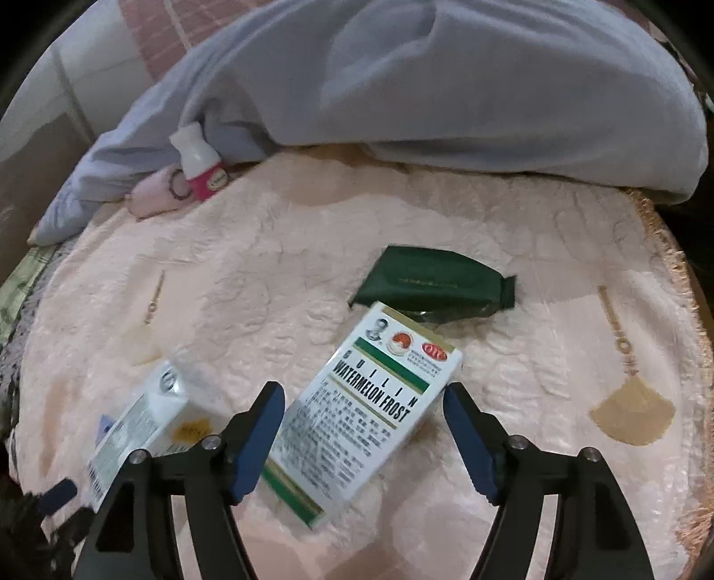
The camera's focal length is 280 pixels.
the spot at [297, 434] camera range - 0.11 m
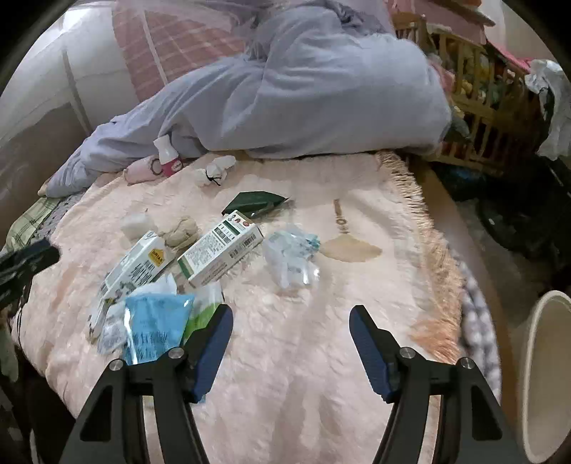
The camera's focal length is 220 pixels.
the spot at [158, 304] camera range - 0.19 m
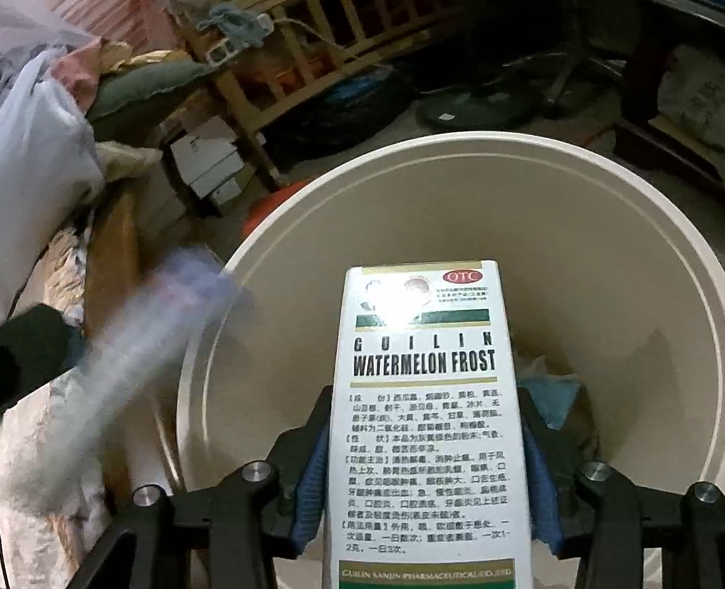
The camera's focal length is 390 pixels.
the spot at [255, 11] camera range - 0.72 m
